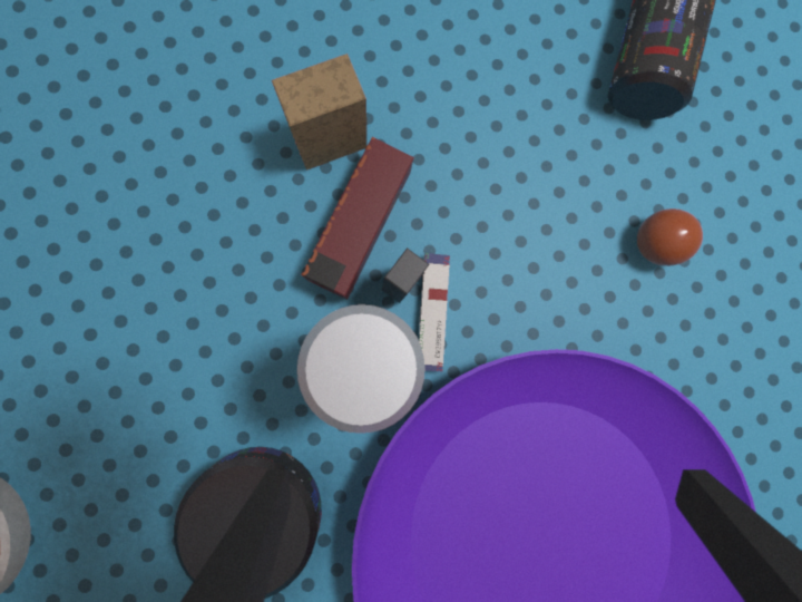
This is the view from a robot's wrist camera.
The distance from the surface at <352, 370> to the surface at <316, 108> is 15.7 cm.
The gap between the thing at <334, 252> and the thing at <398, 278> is 1.8 cm.
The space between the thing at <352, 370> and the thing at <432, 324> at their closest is 1.0 cm.
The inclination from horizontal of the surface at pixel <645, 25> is 54 deg.
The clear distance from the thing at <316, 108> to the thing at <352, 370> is 11.1 cm.
